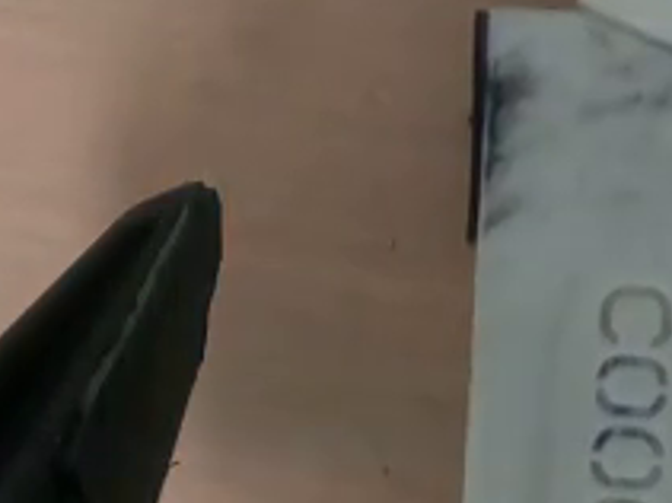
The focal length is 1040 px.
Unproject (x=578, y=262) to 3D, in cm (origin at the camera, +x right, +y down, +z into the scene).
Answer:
(2.8, 0.1, 11.6)

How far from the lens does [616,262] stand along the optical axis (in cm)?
11.6

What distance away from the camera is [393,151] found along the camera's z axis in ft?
0.459

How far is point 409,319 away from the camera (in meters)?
0.139

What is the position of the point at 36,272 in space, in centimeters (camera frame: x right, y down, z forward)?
(-3.9, 0.3, 14.8)

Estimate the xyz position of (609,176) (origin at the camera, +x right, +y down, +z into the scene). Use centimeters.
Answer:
(3.1, -0.9, 11.6)

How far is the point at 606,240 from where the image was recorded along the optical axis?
11.6 cm

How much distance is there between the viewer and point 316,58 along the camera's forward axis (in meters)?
0.141

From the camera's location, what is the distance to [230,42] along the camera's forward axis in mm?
143

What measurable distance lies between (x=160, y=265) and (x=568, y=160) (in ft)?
0.150

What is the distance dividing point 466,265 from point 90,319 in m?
0.053

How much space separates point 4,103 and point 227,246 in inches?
1.39

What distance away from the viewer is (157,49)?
14.5 cm

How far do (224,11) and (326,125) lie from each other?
2.0 cm

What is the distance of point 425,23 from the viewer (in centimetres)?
13.9

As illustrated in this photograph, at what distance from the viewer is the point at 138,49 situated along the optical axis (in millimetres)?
145

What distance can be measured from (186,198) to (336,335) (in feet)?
0.106

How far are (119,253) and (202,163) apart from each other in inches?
1.48
